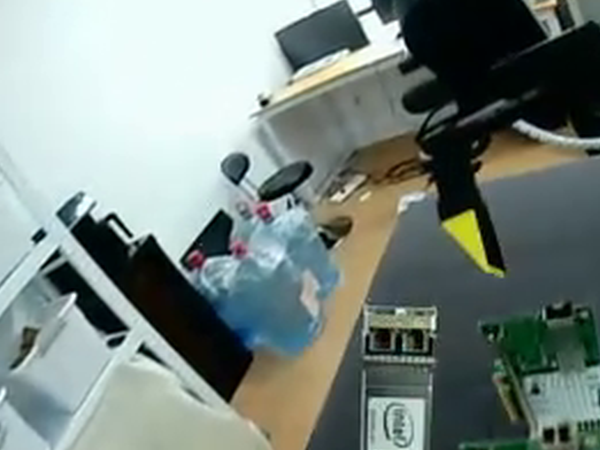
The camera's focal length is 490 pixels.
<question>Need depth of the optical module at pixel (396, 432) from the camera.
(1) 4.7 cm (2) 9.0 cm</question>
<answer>(2) 9.0 cm</answer>
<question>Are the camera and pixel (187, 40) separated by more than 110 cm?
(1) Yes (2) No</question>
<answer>(1) Yes</answer>
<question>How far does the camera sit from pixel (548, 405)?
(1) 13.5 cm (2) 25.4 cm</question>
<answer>(2) 25.4 cm</answer>
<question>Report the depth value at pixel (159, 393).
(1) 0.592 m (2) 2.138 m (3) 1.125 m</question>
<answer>(3) 1.125 m</answer>
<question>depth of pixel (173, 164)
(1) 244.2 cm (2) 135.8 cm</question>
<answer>(1) 244.2 cm</answer>
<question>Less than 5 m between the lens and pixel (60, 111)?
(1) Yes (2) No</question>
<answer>(1) Yes</answer>
